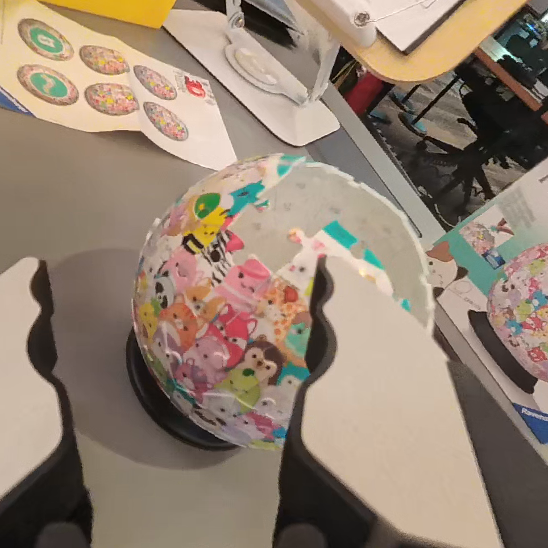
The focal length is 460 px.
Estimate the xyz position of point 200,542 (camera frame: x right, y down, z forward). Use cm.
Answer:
(-3.4, 11.9, 19.6)

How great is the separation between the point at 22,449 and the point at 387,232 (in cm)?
15.3

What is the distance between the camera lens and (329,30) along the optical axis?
42.7 cm

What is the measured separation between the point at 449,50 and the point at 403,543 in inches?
16.86

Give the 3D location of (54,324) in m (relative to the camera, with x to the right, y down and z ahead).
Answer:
(-0.111, 0.025, 0.212)

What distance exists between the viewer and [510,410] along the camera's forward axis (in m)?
0.436

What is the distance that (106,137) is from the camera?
0.327 m

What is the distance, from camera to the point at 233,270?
155 mm

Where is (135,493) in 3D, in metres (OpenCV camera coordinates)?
(-0.062, 0.097, 0.190)

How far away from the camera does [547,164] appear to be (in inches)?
16.47

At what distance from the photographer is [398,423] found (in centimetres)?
8.0

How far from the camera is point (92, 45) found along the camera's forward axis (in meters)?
0.387

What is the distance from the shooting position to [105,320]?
23.2 cm

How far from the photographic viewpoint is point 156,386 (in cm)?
21.9
